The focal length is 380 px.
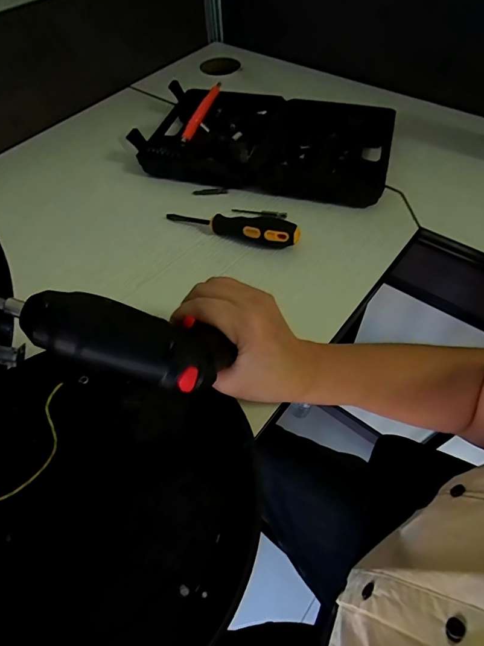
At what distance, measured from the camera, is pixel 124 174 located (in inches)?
21.71

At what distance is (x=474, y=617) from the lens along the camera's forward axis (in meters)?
0.203

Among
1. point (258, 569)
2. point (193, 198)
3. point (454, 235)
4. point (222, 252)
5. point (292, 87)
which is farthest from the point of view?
point (292, 87)

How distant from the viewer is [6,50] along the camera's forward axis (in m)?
0.861

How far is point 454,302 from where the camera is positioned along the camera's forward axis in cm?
54.8

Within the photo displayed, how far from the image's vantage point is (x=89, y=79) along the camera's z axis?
3.141ft

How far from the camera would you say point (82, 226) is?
1.653 feet

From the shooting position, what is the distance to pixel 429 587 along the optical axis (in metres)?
0.232

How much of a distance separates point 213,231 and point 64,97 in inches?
31.53

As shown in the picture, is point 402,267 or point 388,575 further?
point 402,267

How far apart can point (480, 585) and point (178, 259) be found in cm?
39.0

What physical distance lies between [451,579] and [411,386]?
0.140 m

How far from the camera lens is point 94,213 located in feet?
1.694

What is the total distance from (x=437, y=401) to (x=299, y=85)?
25.79 inches

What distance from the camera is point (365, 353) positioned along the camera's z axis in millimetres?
323

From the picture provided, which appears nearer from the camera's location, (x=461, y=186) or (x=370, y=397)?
(x=370, y=397)

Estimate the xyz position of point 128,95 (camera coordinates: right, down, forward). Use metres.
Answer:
(-0.209, -0.418, 0.696)

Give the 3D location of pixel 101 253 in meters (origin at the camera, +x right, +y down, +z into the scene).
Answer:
(-0.173, -0.086, 0.468)

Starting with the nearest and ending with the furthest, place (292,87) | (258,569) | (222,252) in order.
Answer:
(222,252)
(258,569)
(292,87)

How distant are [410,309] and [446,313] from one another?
0.179ft

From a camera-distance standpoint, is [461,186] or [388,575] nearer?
[388,575]

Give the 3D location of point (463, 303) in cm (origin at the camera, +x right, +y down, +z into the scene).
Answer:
(31.8, -2.9, 53.8)

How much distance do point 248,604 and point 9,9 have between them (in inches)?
48.36
